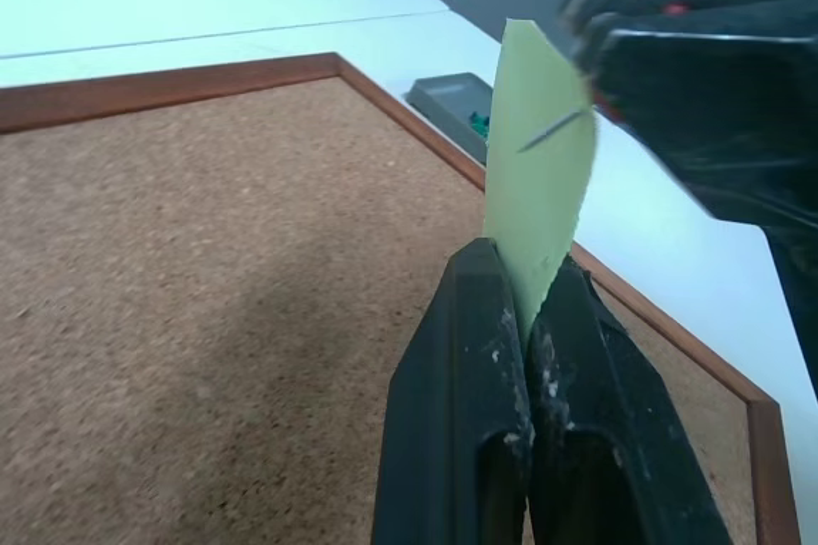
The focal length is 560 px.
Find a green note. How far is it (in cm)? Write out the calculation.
Pixel: (535, 185)
Edges: (527, 339), (549, 44)
Size in pixels = √((549 − 527)² + (339 − 44)²) = 296 px
Physical size ≈ 3.7 cm
Depth = focal length × physical size ÷ size in pixels = 560 × 3.7 ÷ 296 = 7.0 cm
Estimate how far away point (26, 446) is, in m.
0.10
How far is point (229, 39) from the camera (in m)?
0.29
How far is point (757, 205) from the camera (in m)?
0.07
